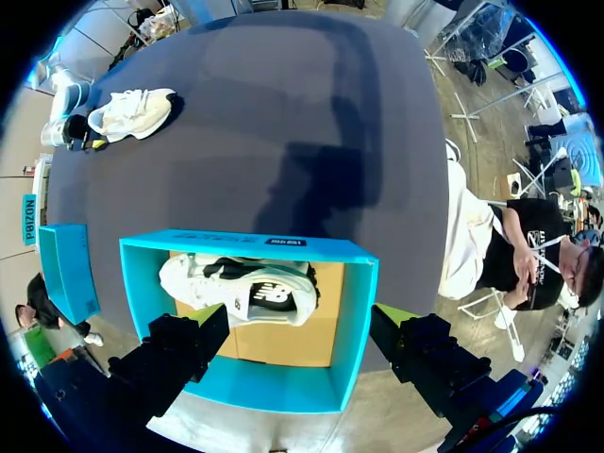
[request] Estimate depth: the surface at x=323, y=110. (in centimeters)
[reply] around 33.2 cm
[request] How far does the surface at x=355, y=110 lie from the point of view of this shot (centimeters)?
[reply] around 33.1 cm
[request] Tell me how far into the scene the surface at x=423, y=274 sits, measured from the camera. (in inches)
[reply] around 14.3 in
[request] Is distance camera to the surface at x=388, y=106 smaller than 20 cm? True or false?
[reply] false
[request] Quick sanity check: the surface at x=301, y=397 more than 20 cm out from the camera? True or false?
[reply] true
